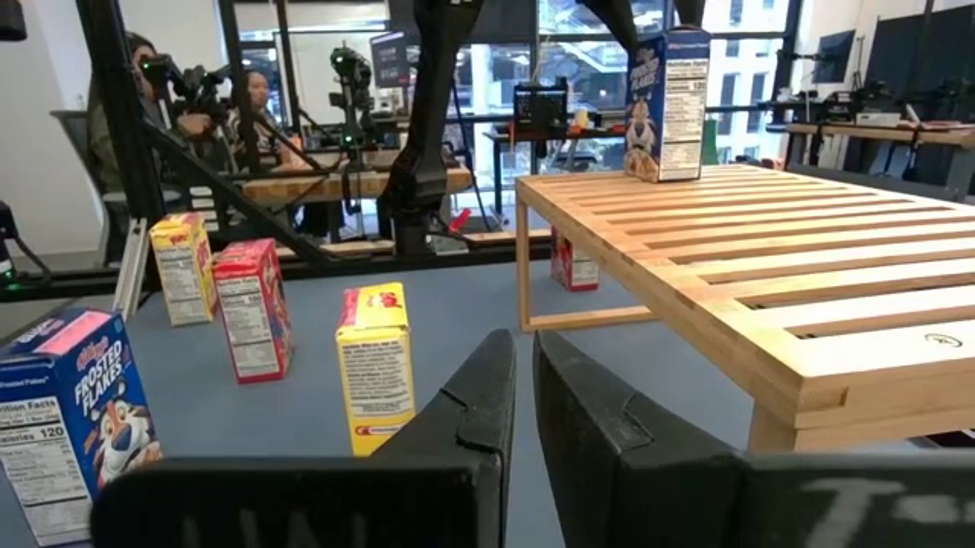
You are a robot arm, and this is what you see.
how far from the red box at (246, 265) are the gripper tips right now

39.3cm

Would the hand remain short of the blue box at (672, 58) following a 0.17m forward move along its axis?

yes

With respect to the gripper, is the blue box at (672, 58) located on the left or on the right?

right

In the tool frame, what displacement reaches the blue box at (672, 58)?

right 14.0cm / up 8.0cm / forward 33.5cm

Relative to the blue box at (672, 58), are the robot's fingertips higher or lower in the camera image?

lower

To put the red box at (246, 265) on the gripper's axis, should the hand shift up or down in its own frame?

down

